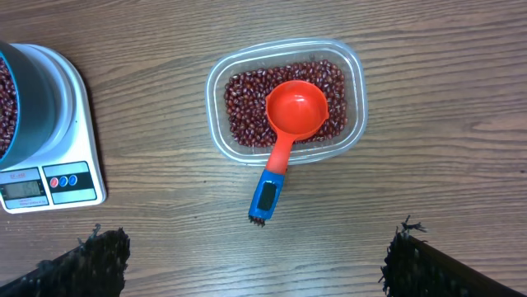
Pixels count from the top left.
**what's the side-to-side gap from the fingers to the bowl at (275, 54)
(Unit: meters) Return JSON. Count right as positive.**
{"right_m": 0.013}

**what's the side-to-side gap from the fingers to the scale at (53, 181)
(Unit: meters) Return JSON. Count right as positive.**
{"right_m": -0.284}

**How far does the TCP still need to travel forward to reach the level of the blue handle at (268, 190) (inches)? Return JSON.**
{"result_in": 5.7}

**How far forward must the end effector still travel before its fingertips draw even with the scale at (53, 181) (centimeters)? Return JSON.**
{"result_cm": 23.5}

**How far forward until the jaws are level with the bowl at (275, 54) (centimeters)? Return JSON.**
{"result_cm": 21.4}

